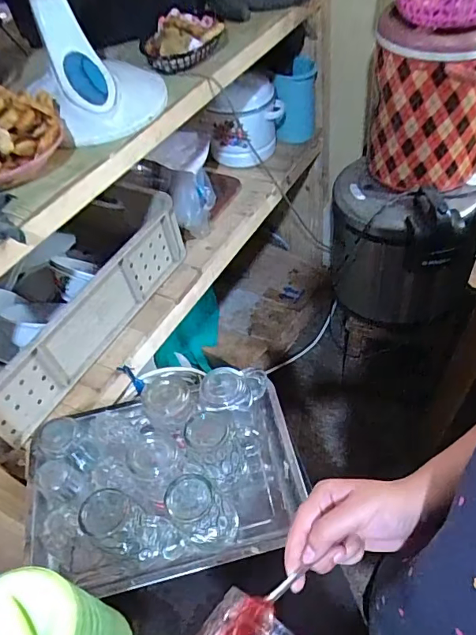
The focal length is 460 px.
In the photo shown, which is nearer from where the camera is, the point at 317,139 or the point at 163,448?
the point at 163,448

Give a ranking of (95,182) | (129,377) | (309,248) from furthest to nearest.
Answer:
(309,248) > (129,377) > (95,182)

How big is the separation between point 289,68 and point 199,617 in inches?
47.32

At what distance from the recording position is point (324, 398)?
155.4cm

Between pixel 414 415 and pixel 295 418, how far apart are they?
15.75 inches

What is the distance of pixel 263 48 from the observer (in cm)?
107.6

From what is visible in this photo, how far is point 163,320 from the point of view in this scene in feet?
3.117

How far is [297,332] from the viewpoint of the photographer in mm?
1547

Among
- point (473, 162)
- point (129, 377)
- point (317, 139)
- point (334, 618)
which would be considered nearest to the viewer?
point (334, 618)

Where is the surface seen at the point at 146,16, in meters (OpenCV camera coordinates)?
(-0.158, -0.532, 0.937)

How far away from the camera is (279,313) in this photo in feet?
5.065

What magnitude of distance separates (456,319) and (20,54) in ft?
3.717

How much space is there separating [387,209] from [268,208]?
0.291 metres

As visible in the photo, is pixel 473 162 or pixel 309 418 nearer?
pixel 473 162

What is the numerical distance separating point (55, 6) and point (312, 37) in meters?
0.685

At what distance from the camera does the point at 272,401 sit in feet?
2.336

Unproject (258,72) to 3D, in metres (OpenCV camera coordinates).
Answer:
(0.053, -0.533, 1.112)

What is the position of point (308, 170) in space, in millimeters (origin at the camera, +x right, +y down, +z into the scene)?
(220, -430, 1452)

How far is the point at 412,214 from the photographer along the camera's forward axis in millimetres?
1050

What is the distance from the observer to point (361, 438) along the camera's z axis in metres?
1.437

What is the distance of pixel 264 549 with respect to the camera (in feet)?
1.831

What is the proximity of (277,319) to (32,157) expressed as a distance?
0.960 m
